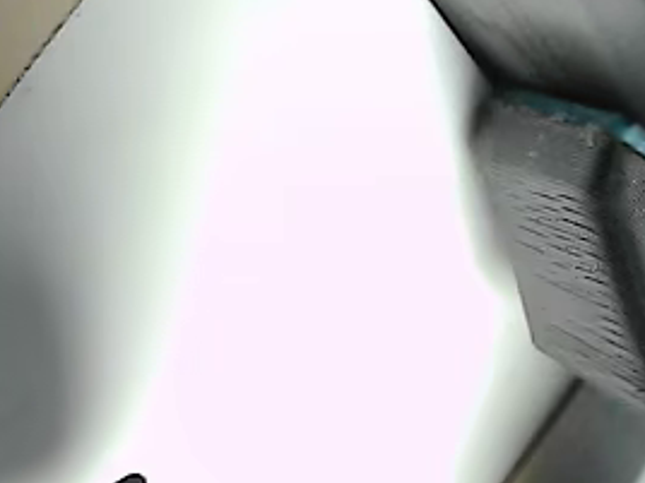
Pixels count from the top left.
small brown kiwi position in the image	No small brown kiwi in this image
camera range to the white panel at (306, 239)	14.9 centimeters
